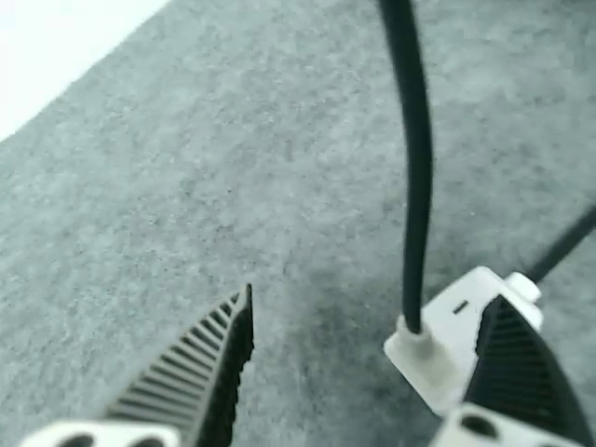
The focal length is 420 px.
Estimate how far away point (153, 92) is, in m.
0.241
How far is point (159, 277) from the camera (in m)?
0.200
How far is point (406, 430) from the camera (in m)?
0.152
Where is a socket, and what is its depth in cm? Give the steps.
Position in the image: (452, 340)
Opposite edges: (407, 380), (521, 275)
Size in the image = sqrt((521 - 407)^2 + (380 - 275)^2) = 155 px
Physical size: about 5.7 cm
Distance from the camera = focal length * physical size / size in the image = 420 * 5.7 / 155 = 15.4 cm
